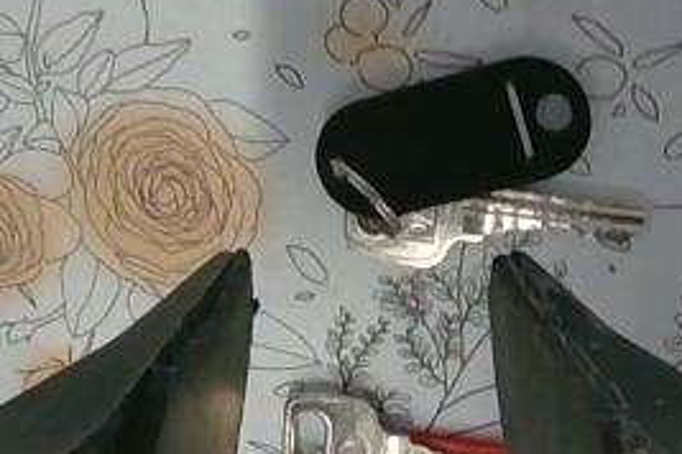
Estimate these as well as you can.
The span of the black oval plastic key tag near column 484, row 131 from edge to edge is 2.1 centimeters.
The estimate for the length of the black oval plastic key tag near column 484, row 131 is 4.9 centimeters.
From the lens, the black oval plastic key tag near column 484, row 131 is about 17.2 centimeters away.
